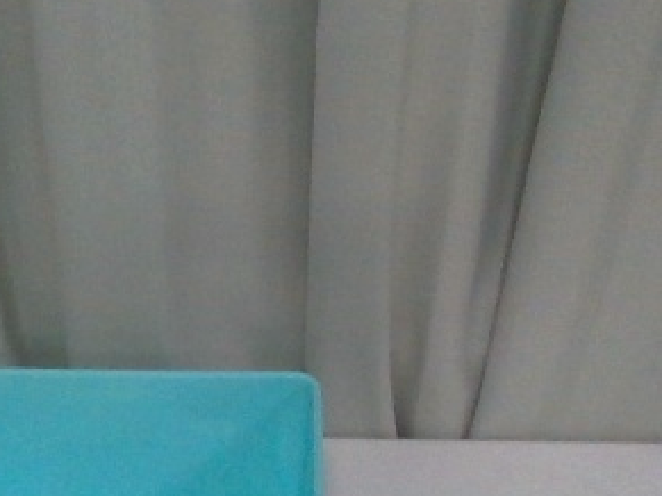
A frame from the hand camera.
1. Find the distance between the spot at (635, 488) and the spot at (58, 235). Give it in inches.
13.8
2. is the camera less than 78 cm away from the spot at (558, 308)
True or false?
true
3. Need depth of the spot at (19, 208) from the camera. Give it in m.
0.464
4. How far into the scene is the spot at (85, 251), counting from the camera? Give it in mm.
466
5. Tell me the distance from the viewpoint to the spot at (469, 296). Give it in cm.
49.7
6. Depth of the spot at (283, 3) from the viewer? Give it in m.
0.420
